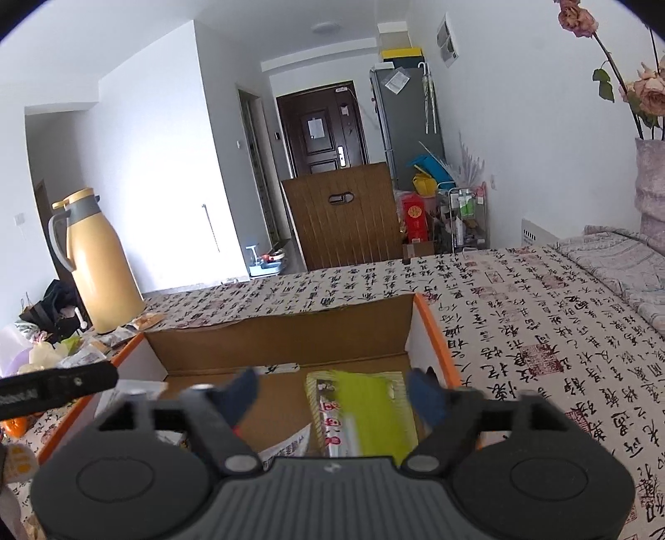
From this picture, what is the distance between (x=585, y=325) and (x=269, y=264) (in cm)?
274.7

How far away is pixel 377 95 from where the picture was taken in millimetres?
2401

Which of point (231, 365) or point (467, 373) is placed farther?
point (231, 365)

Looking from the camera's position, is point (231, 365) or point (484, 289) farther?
point (484, 289)

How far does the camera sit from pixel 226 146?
8.343 ft

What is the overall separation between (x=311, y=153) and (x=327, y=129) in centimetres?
45.1

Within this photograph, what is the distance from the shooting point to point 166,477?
0.046 m

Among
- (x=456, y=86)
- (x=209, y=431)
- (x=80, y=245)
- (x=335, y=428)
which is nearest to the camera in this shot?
(x=209, y=431)

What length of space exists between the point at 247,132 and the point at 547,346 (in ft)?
12.043

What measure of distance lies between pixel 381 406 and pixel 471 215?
1768 millimetres

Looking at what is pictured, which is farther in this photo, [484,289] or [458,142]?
[458,142]

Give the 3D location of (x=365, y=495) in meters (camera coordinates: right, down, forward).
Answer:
(0.006, 0.035, 0.048)

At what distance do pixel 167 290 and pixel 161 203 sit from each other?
3.100 ft

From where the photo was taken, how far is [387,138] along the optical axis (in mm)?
2586

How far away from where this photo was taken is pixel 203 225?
2642mm

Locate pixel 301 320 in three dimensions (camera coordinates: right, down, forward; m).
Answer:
(-0.032, 0.020, 0.307)

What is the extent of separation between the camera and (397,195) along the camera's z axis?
176.9cm

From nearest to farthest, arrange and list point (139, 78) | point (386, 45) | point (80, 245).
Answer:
point (80, 245) < point (139, 78) < point (386, 45)

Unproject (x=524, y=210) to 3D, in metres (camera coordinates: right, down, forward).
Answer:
(0.904, -0.424, 1.219)

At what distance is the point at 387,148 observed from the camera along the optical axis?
267.3 cm

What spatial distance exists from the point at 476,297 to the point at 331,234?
2.501 feet

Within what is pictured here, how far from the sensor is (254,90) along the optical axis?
10.629 feet

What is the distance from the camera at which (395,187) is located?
2760mm
